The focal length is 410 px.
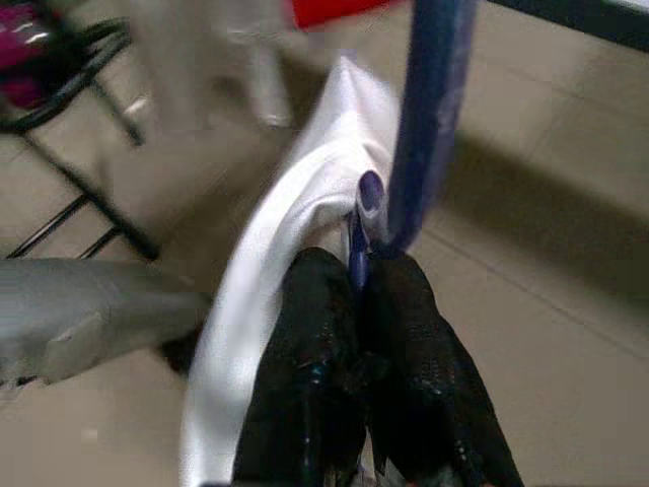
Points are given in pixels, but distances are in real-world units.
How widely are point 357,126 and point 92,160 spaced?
1.046 m

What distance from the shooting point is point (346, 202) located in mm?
95

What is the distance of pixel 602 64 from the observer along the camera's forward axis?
89.0 centimetres

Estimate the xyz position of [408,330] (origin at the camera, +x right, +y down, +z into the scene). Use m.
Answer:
(0.013, 0.014, 0.063)

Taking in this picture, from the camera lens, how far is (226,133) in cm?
95.3

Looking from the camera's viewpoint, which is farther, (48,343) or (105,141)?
(105,141)

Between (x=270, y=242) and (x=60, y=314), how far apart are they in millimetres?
333

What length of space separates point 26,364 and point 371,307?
1.255 feet

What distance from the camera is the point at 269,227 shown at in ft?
0.314

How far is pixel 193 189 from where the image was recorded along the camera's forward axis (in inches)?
35.48

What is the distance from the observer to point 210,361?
99 millimetres

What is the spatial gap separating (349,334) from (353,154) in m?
0.062

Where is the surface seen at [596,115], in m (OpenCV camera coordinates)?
(0.576, -0.262, 0.866)

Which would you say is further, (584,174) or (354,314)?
(584,174)

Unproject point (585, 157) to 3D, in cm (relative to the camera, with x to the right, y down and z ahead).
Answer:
(54.7, -17.0, 85.6)

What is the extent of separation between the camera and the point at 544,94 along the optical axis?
2.908ft

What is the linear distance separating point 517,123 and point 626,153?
22.6 cm

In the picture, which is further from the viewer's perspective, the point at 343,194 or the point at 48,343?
the point at 48,343

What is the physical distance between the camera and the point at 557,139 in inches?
34.05

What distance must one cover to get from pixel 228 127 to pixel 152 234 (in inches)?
11.91

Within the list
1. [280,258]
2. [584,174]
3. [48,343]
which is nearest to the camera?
[280,258]

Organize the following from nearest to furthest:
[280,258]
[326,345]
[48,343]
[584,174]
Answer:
[326,345]
[280,258]
[48,343]
[584,174]

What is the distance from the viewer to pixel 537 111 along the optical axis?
2.885 ft
